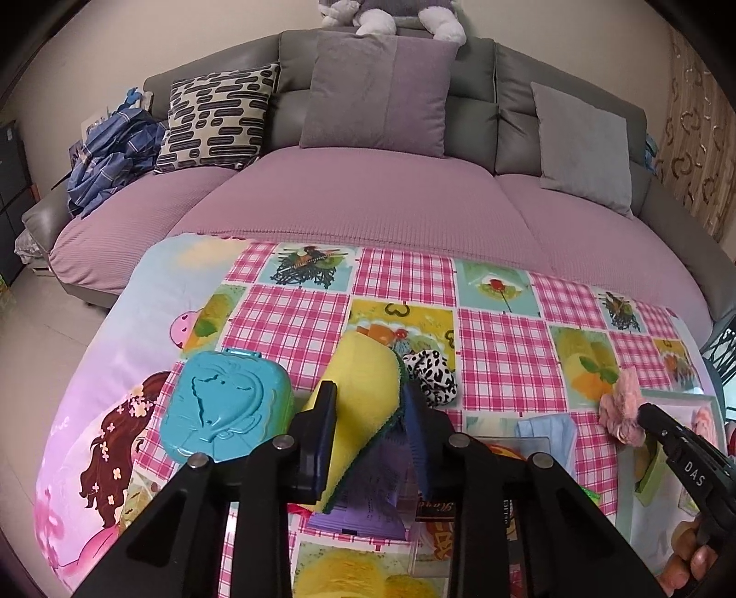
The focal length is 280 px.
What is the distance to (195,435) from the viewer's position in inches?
5.11

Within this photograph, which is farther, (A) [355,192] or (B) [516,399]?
(A) [355,192]

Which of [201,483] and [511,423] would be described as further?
[511,423]

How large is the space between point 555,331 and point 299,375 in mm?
302

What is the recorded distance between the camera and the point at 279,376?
0.530ft

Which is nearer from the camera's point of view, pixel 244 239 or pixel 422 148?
pixel 244 239

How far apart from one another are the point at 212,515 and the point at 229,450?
0.087 metres

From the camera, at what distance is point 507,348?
278 mm

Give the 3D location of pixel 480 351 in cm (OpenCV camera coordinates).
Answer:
(11.8, 3.6, 27.6)

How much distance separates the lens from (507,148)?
720mm

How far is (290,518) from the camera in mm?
170

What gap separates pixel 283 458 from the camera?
70 mm

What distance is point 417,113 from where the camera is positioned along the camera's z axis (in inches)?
23.26

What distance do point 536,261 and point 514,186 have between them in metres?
0.419

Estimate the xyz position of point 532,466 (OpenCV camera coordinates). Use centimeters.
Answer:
(4.7, 4.3, 6.2)

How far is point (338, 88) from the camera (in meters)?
0.574

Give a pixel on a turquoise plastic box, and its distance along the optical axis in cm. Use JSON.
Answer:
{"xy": [225, 410], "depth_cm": 14.1}

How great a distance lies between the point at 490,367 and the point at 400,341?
97mm
